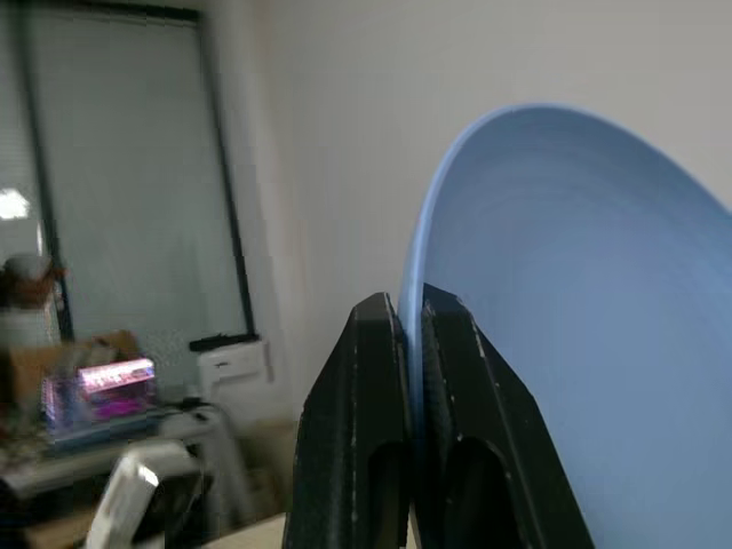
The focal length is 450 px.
farther object (the surface at (422, 223) | the surface at (585, 237)): The surface at (585, 237)
range the surface at (546, 238) to the blue plate @ (582, 320): 3.0cm
range to the blue plate @ (582, 320): 15.1cm
spatial distance the surface at (585, 237) to the surface at (563, 232): 1.2cm
nearer item, the surface at (683, 281) vs the surface at (509, 174): The surface at (509, 174)
viewer distance to the surface at (563, 232): 16.1cm
distance the surface at (547, 172) to the surface at (683, 281): 7.7cm
